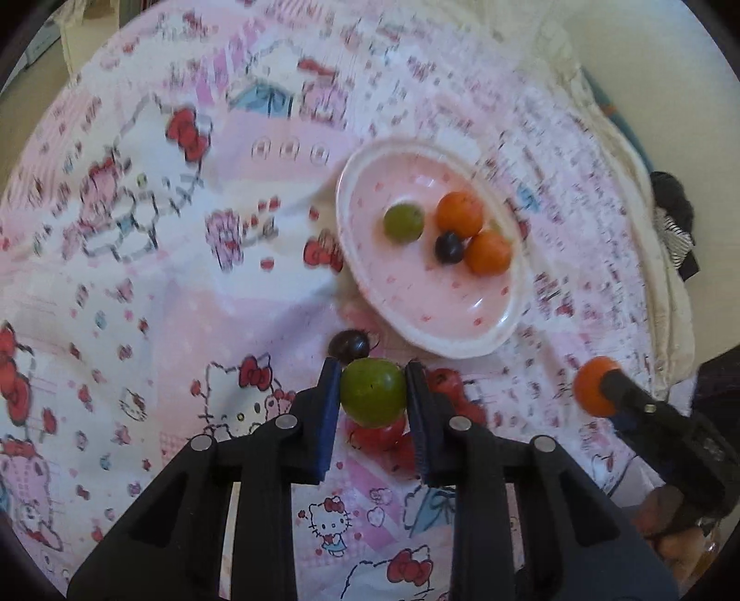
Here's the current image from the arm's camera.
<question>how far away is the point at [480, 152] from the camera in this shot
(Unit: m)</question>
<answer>0.29 meters</answer>
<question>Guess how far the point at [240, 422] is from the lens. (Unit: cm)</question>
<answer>14 centimeters</answer>
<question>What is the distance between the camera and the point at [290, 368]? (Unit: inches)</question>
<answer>6 inches</answer>
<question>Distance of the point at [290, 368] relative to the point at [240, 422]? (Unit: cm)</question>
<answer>4 centimeters</answer>
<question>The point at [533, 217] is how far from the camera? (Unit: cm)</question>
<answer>30 centimeters</answer>
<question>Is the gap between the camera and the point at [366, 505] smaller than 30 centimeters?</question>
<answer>Yes</answer>
